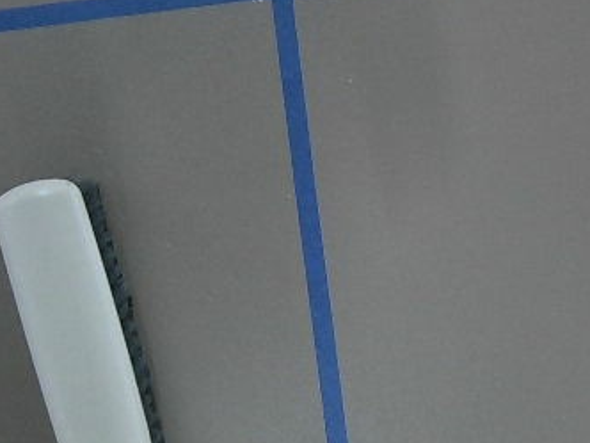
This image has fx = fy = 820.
distance pixel (66, 440) and pixel (366, 257)
Report lengths in centimeters.
16.0 centimeters
Work out how far pixel (109, 130) is from the camera's viewpoint. Report lengths in centimeters.
39.3 centimeters
Is pixel (366, 257) nearer than 30 centimeters to the camera or not?
No
Figure out whether pixel (141, 209) or pixel (66, 440) is nearer the camera.
Pixel (66, 440)
Depth of pixel (574, 45) from the viewer (centimeters)?
39.7 centimeters
Tell me the distance from the camera to pixel (251, 116). Report lengths in centimeters.
39.4 centimeters
Give me the depth of pixel (4, 241). Report lengths in centimeters.
34.0 centimeters
